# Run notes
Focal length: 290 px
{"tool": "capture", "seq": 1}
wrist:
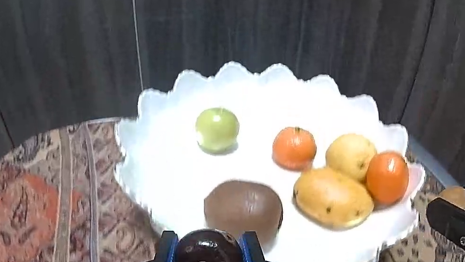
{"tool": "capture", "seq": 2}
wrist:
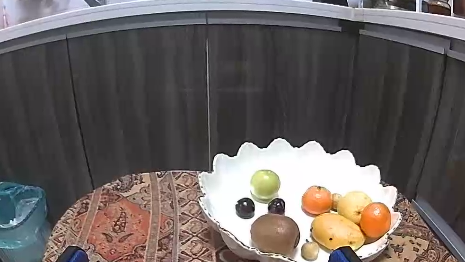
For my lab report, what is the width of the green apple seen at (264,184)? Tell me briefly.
I'd put it at 4.5 centimeters.

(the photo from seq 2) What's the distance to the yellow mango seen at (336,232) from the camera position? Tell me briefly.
Looks like 33.5 centimeters.

